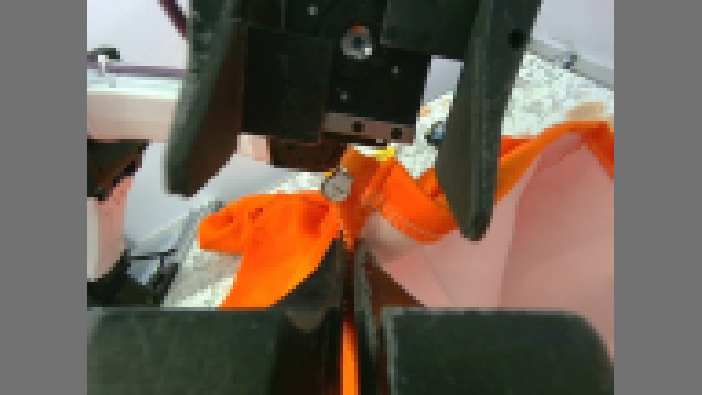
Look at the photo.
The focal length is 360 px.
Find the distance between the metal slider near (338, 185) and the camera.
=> From the lens, the metal slider near (338, 185) is about 131 millimetres away.
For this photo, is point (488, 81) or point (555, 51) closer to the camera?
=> Of point (488, 81) and point (555, 51), the lower depth value goes to point (488, 81).
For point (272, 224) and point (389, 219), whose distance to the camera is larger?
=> Of point (272, 224) and point (389, 219), the one with the larger depth is point (272, 224).
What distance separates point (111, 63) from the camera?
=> The camera's distance to point (111, 63) comes out to 314 millimetres.
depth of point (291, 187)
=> Along the camera's viewing axis, point (291, 187) is 673 millimetres out.
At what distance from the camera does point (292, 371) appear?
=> Point (292, 371) sits 38 millimetres from the camera.
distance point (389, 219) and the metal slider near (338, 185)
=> The estimated distance from the metal slider near (338, 185) to point (389, 219) is 24 millimetres.
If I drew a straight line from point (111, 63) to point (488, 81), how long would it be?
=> A straight line from point (111, 63) to point (488, 81) would be 332 millimetres long.
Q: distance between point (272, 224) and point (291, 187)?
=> From point (272, 224) to point (291, 187) it is 179 millimetres.
